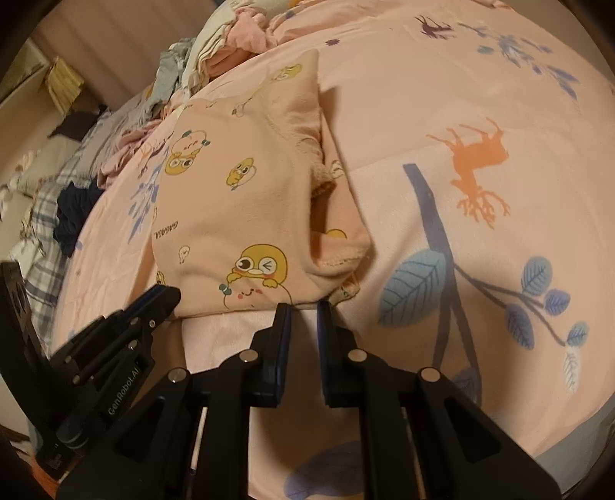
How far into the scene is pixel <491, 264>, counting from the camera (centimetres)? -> I'd estimate 8.4 cm.
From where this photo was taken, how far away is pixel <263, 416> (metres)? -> The camera is 0.096 m from pixel <263, 416>.
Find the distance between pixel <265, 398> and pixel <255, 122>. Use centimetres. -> Close to 17.5 cm.
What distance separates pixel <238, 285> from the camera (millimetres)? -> That's 130 mm.
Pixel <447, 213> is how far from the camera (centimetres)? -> The camera is 10.2 cm from pixel <447, 213>.
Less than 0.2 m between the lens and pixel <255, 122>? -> yes
